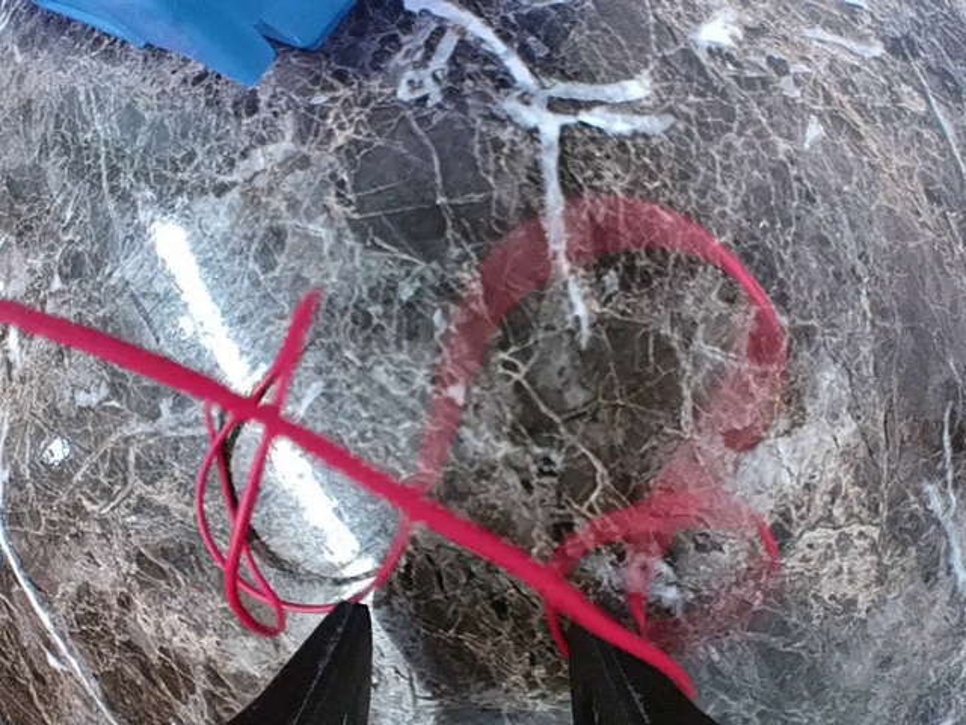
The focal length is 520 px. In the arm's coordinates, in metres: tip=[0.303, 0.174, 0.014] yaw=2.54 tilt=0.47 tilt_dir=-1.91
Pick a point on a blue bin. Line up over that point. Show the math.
Blue bin: pixel (222, 33)
Where the gripper would land: (474, 614)
Error right in the image ≈ -0.038 m
Error up in the image ≈ 0.106 m
Image right, in the arm's axes = (cos(yaw), sin(yaw)) = (cos(2.54), sin(2.54)) = (-0.824, 0.566)
Image up, in the arm's axes = (-sin(yaw), cos(yaw)) = (-0.566, -0.824)
Move = error right · image right + error up · image up = -0.038 · (-0.824, 0.566) + 0.106 · (-0.566, -0.824) = (-0.029, -0.109) m
Goal = tip + move = (0.303, 0.174) + (-0.029, -0.109) = (0.274, 0.065) m
Length of the move = √((-0.029)² + (-0.109)²) = 0.113 m
Lined up to begin with (within 0.02 m)? 0.113 ≥ 0.02, so no
